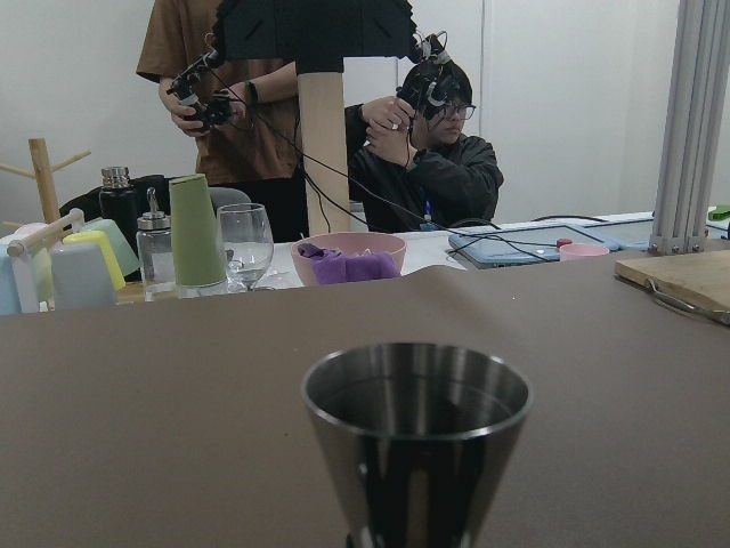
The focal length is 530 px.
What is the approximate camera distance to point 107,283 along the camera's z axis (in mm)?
698

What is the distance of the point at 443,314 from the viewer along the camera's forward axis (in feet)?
1.842

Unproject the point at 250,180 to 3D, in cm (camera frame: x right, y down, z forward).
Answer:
(-34.1, -28.5, 157.1)

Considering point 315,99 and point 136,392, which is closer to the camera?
point 136,392

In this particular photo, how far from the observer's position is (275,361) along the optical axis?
0.470m

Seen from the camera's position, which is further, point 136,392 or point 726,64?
point 726,64

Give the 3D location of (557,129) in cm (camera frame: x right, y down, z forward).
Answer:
(97.9, -75.3, 270.9)

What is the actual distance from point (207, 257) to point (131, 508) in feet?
1.548

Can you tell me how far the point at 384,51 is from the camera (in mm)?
1175

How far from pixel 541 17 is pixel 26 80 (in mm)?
2279

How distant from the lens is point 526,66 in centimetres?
257.9

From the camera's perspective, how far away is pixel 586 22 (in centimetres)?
257.0

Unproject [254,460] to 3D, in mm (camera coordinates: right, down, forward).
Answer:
(-70, 117, 337)

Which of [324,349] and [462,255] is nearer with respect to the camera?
[324,349]

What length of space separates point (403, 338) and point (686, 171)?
0.467m

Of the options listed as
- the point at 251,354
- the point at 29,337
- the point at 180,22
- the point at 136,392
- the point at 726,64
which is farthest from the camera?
the point at 180,22

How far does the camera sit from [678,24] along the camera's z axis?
660 millimetres

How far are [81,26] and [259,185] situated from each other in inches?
47.44

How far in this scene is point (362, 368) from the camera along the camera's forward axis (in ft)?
0.635

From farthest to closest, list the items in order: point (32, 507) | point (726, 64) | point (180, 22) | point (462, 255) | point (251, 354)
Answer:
point (180, 22), point (462, 255), point (726, 64), point (251, 354), point (32, 507)

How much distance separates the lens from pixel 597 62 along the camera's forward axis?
8.669 ft

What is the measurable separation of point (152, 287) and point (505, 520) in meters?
0.705

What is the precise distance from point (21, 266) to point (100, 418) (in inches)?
14.36
